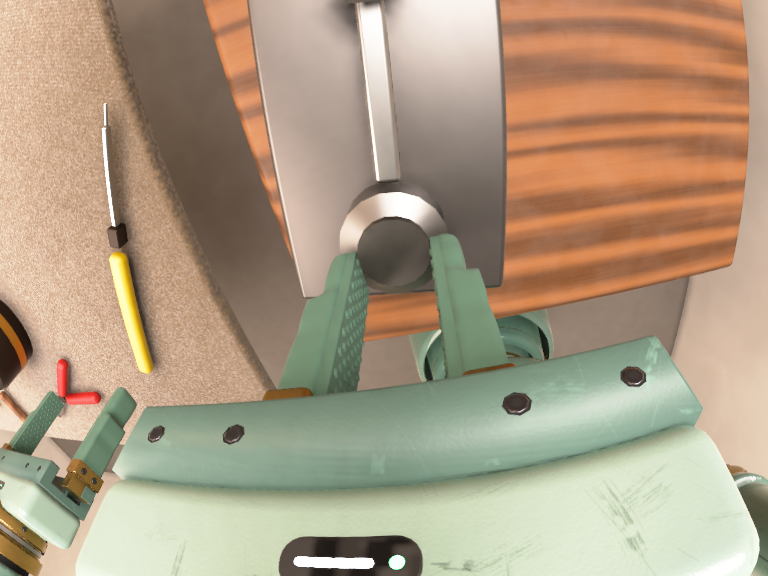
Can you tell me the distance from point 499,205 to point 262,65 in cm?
11.6

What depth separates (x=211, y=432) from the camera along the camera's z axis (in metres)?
0.066

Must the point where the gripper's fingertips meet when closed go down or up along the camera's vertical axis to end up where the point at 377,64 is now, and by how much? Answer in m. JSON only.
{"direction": "up", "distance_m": 0.068}

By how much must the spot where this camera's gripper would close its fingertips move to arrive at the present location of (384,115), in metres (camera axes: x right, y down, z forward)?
(-0.005, -0.052, -0.025)

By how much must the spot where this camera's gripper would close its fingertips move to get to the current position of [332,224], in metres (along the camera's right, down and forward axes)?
(-0.028, -0.019, 0.015)

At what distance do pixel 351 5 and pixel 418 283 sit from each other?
11.6 centimetres

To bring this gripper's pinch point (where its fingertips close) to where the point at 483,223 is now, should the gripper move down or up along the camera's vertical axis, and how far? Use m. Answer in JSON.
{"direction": "up", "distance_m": 0.019}

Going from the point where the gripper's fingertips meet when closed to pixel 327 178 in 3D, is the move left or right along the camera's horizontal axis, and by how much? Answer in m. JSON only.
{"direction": "left", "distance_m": 0.029}

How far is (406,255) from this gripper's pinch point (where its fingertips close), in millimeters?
8

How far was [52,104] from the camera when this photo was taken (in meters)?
0.352

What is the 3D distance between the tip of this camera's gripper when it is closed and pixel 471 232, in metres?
0.039

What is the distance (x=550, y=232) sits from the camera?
43.4 centimetres

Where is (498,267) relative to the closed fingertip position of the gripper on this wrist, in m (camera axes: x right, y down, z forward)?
(0.048, -0.001, 0.023)

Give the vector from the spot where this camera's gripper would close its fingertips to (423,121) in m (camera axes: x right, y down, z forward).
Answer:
(0.010, -0.057, -0.009)

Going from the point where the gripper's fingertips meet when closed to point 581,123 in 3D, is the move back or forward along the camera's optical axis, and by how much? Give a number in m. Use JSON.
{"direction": "forward", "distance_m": 0.209}

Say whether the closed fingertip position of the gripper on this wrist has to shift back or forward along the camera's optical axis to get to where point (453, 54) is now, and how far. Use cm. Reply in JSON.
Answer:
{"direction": "back", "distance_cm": 2.4}

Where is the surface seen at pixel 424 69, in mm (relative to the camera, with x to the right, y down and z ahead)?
(16, -84, 132)

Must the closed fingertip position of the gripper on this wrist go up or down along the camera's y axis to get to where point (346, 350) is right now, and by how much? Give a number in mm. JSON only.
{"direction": "down", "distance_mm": 26}

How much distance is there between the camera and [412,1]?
0.118 m

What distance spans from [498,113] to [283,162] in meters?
0.091
